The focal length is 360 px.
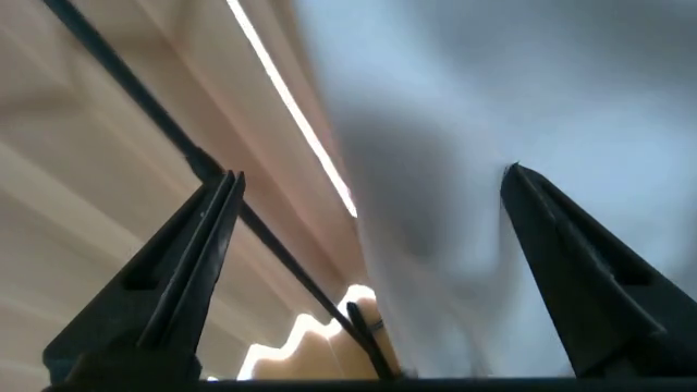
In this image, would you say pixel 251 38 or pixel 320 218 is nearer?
pixel 251 38

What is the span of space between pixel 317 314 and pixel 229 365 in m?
0.34

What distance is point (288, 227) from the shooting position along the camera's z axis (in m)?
0.92

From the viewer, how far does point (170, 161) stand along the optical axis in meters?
0.69

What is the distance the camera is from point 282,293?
1087 millimetres

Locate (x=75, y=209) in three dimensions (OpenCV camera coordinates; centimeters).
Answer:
(-48.4, 2.6, 65.3)

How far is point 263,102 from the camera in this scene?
0.67m

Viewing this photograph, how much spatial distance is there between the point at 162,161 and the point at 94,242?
24.2cm

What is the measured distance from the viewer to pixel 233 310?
0.99 meters

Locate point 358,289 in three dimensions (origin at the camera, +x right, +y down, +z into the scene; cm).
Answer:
(6.4, 32.1, 122.2)

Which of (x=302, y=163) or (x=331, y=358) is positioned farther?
(x=331, y=358)

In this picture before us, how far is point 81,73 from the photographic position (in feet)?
1.79

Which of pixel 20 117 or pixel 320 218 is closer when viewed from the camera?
pixel 20 117

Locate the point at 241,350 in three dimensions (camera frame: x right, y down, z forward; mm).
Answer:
(-331, 521, 1195)

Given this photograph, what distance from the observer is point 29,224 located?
26.18 inches

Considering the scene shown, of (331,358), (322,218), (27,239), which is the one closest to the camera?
(27,239)

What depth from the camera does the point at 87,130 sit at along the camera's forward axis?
60.1cm

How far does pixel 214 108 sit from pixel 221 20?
6.69 inches

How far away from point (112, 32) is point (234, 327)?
0.85 meters

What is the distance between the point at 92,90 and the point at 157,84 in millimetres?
98

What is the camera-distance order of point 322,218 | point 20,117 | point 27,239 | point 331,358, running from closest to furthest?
point 20,117 < point 27,239 < point 322,218 < point 331,358

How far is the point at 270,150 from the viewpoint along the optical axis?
761mm

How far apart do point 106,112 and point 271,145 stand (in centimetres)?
29.4
